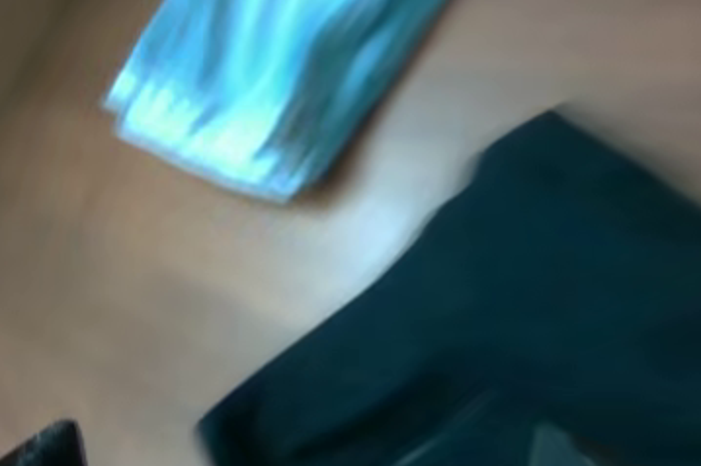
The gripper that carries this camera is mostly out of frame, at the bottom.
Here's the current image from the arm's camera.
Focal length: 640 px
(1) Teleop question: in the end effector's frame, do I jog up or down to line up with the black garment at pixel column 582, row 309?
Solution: down
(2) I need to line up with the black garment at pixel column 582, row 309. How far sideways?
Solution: 125 millimeters right
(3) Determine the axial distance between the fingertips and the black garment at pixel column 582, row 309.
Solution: 189 millimeters
